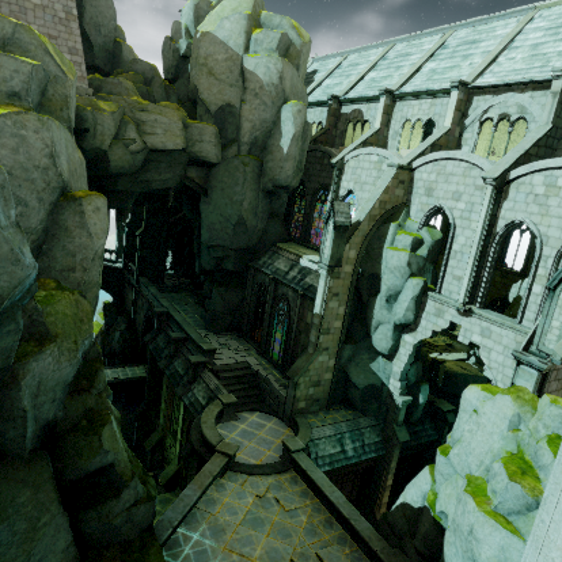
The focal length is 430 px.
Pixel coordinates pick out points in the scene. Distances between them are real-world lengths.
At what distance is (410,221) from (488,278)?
18.2 feet

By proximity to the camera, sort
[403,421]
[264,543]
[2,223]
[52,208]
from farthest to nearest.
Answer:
[403,421] > [264,543] > [52,208] > [2,223]

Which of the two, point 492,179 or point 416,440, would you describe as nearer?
point 492,179

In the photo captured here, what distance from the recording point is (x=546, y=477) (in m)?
12.1

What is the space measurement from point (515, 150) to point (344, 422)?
665 inches

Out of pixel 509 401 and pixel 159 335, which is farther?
pixel 159 335

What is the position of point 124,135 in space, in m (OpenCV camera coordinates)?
(-9.08, -8.48, 25.29)

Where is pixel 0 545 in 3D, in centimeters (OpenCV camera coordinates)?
(-749, 706, 1170)

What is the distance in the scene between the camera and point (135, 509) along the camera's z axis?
15.0 meters

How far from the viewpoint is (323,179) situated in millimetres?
31358

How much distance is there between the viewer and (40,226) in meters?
15.5

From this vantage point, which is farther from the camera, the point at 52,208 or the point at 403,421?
the point at 403,421

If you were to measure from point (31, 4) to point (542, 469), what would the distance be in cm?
3077

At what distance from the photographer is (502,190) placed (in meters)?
20.0

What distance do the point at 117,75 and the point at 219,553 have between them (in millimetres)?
29655

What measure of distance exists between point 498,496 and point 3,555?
13.9 m

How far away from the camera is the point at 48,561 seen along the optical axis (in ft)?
41.7

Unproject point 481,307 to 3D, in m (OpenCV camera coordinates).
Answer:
(9.72, 1.28, 20.97)

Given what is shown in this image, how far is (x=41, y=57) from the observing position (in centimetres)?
1612

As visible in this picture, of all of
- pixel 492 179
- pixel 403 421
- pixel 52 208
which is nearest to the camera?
pixel 52 208

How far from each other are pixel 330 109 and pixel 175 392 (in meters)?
24.5

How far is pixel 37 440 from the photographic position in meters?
13.4

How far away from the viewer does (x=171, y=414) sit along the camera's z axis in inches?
1258
